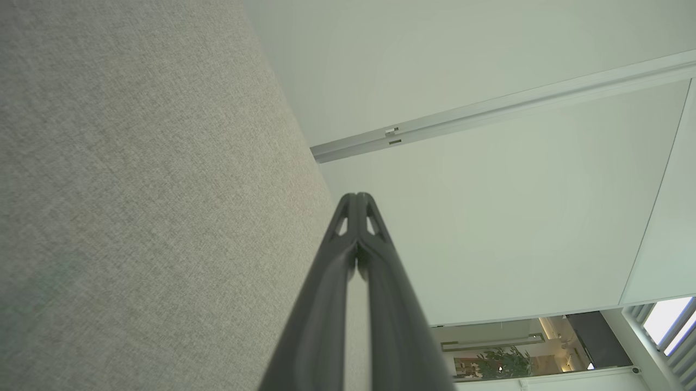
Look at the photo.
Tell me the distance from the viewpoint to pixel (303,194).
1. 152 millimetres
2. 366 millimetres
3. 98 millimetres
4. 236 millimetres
2
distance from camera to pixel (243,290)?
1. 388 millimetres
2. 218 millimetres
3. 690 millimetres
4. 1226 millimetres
2
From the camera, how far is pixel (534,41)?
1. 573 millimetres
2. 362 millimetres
1
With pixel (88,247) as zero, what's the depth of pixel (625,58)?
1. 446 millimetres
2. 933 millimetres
1
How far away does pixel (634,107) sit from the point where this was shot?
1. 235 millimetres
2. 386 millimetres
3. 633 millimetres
3
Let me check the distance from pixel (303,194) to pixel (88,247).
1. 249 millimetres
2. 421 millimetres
1
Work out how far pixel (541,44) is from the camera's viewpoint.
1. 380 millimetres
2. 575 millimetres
2
